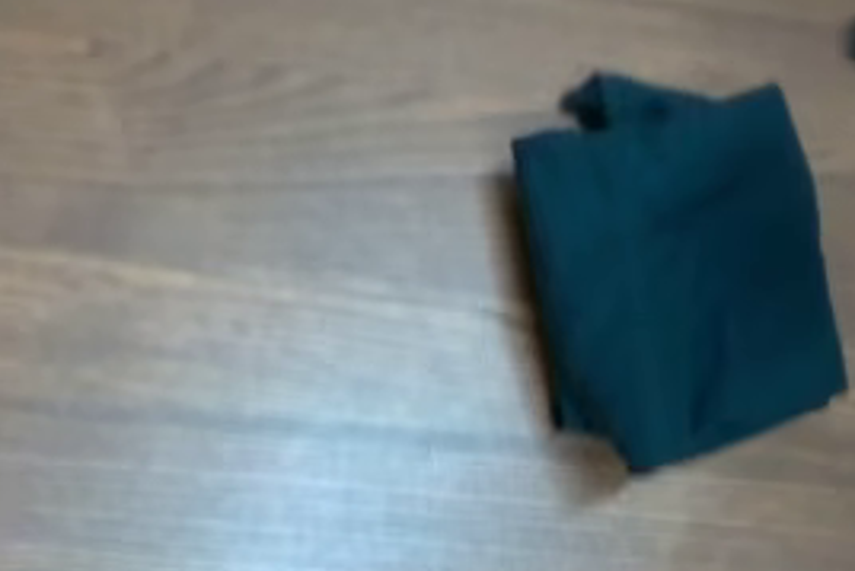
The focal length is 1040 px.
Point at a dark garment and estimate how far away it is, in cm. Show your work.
Pixel: (665, 192)
Edge pixels: (648, 86), (709, 451)
Size in the image = √((709 − 648)² + (451 − 86)²) = 370 px
Physical size ≈ 20.0 cm
Depth = focal length × physical size / size in the image = 1040 × 20.0 / 370 = 56.2 cm
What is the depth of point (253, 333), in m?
0.511
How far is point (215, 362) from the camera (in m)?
0.500
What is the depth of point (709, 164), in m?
0.544
